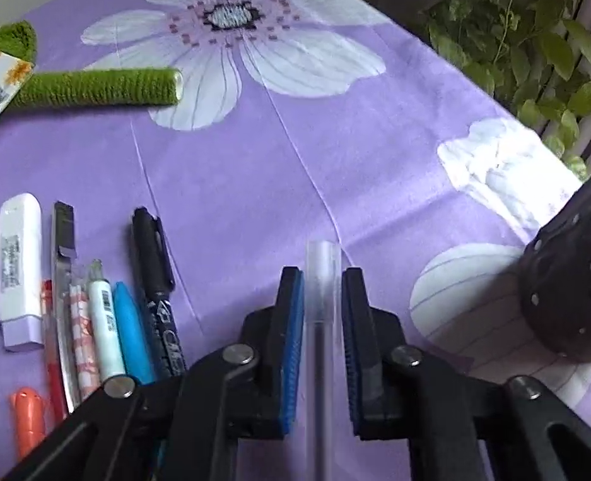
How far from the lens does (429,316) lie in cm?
14.8

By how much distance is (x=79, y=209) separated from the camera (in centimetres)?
17.8

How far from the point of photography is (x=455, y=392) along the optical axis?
0.223 ft

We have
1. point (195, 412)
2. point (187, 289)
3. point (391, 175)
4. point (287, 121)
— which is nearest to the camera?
point (195, 412)

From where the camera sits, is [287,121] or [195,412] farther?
[287,121]

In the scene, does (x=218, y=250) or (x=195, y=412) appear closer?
(x=195, y=412)

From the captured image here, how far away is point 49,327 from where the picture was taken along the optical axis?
0.140 meters

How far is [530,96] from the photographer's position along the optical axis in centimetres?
47.6

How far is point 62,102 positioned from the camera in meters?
0.207

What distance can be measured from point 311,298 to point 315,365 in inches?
0.89

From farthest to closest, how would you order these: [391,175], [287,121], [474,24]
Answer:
[474,24]
[287,121]
[391,175]

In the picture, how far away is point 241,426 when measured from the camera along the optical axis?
7.1 centimetres

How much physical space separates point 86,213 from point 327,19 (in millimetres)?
219

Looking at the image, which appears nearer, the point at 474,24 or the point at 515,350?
the point at 515,350

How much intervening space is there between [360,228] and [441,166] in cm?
5.7

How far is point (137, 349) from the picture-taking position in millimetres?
139

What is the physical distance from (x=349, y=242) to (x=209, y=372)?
10.1 centimetres

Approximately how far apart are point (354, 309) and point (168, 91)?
17.0 centimetres

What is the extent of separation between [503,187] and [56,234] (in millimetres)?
222

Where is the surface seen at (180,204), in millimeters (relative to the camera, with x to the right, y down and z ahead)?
(-55, -16, 179)

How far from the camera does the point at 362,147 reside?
0.192m

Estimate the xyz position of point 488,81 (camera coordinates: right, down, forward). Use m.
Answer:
(0.240, -0.193, 0.408)

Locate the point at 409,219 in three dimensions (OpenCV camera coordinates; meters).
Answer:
(0.051, -0.009, 0.170)
